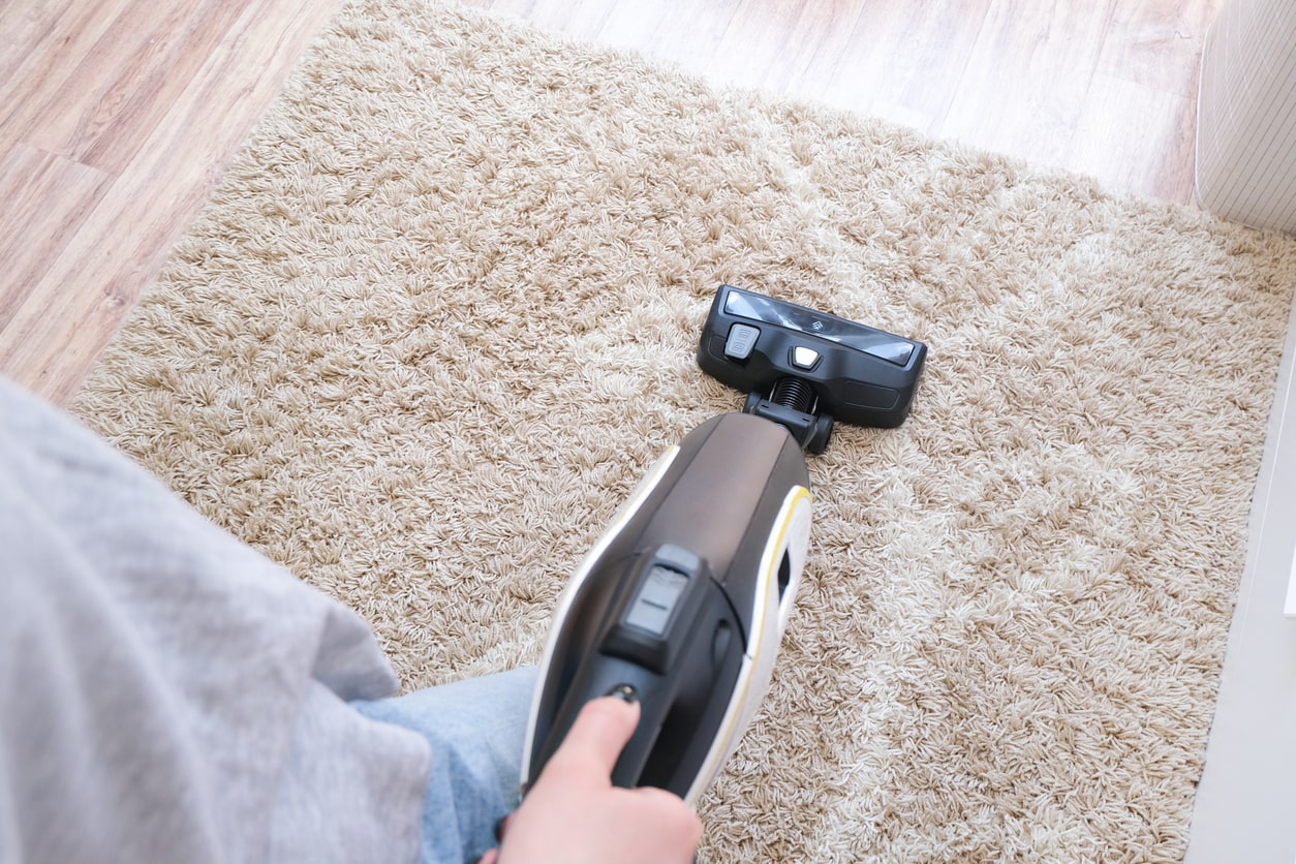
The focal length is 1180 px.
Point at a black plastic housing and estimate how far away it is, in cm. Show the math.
Location: (835, 345)
Edges: (705, 324), (915, 387)
Size in pixels = √((915 − 705)² + (387 − 324)²) = 219 px
Real size ≈ 24.4 cm
Depth = focal length × real size ÷ size in pixels = 1180 × 24.4 ÷ 219 = 131.5 cm
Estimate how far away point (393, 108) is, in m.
1.523
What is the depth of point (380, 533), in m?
1.309
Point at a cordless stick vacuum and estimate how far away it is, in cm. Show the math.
Location: (715, 546)
Edges: (529, 787), (832, 316)
Size in pixels = √((832 − 529)² + (787 − 316)²) = 560 px
Real size ≈ 48.3 cm
Depth = focal length × real size ÷ size in pixels = 1180 × 48.3 ÷ 560 = 101.8 cm
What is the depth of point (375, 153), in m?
1.494
